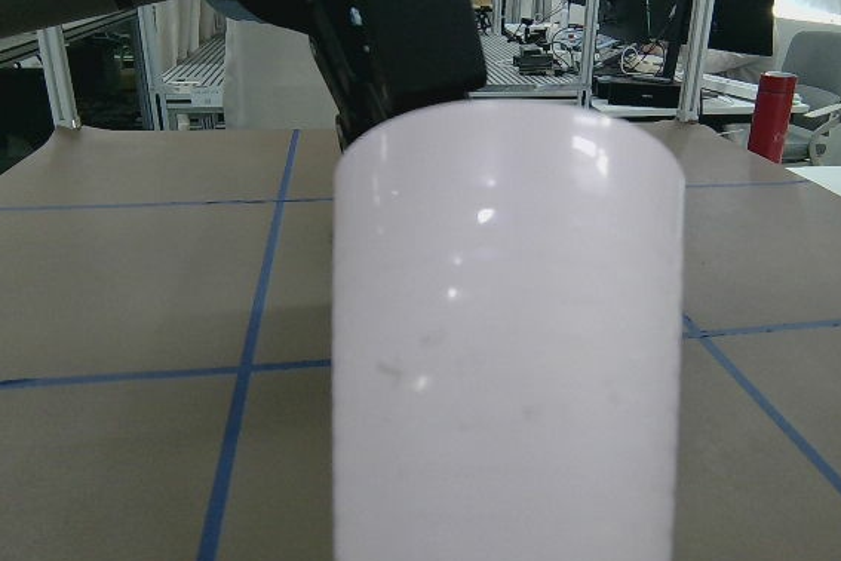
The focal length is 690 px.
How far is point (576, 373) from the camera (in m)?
0.132
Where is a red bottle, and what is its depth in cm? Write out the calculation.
Position in the image: (767, 115)
Edge pixels: (754, 112), (789, 119)
Size in pixels = sqrt((789 - 754)^2 + (119 - 112)^2) = 36 px
Real size ≈ 6.3 cm
Depth = focal length * real size / size in pixels = 690 * 6.3 / 36 = 120.8 cm
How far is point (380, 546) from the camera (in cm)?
13.5
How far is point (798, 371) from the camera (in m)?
0.572
